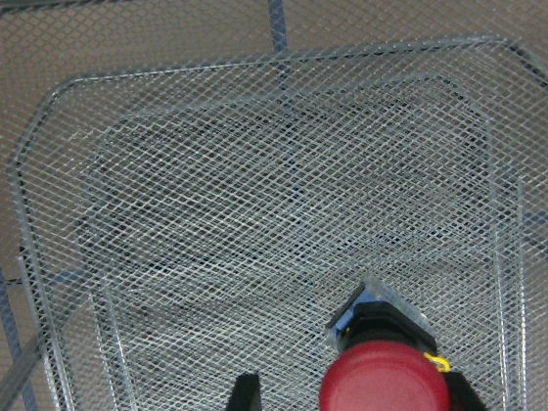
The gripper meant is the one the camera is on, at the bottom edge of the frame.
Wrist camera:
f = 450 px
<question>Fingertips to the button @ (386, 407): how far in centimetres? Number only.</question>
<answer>2.6</answer>
